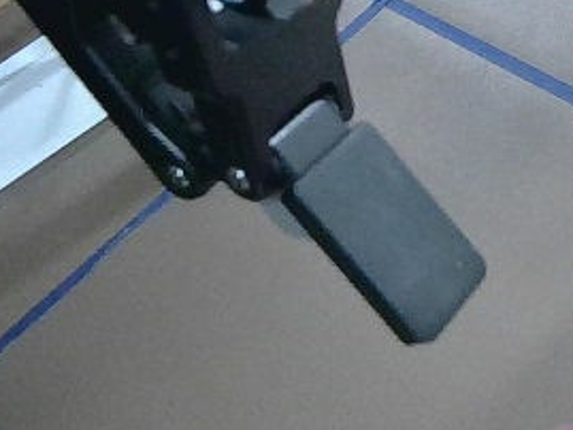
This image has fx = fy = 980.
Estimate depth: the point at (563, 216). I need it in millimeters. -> about 479 millimeters
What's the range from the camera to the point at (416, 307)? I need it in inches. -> about 7.4 inches
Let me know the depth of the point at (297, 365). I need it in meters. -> about 0.493 meters
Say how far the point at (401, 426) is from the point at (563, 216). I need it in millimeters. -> about 129 millimeters
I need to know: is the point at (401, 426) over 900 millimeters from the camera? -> no
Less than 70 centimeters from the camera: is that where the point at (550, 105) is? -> yes
